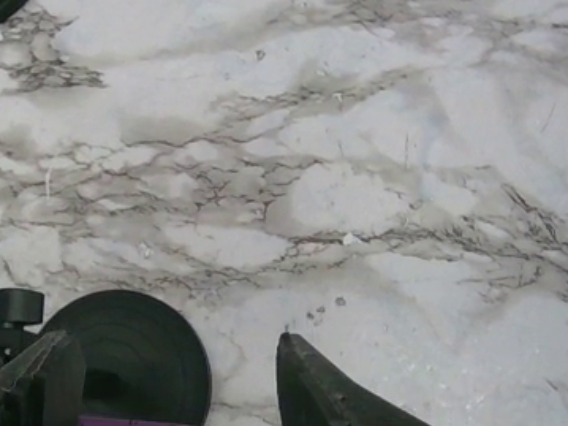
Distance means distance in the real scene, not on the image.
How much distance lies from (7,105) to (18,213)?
0.256 ft

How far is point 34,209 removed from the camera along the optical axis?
38.5 cm

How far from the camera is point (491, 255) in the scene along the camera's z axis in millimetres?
369

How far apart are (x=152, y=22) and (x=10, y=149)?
12.8 centimetres

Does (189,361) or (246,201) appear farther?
(246,201)

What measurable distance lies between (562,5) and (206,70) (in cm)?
22.1

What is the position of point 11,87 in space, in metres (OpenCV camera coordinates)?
(-0.185, -0.086, 0.411)

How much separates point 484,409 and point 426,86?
193 millimetres

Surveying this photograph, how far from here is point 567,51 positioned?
404 millimetres

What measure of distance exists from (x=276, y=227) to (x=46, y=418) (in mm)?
273

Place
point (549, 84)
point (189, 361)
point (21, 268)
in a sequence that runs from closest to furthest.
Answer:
point (189, 361) → point (21, 268) → point (549, 84)

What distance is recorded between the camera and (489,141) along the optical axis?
0.389 m

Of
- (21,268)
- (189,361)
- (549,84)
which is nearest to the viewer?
(189,361)

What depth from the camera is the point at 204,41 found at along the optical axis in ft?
1.362

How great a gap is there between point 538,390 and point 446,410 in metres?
0.050

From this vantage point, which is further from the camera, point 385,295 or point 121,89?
point 121,89

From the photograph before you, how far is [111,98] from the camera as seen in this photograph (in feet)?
1.330

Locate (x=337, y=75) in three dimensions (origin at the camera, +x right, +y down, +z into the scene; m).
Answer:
(0.032, -0.085, 0.405)

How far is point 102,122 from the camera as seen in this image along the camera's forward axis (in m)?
0.401

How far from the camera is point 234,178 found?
15.22 inches

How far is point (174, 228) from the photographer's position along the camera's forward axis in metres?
0.378

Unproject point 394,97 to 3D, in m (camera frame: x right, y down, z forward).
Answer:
(0.066, -0.070, 0.399)
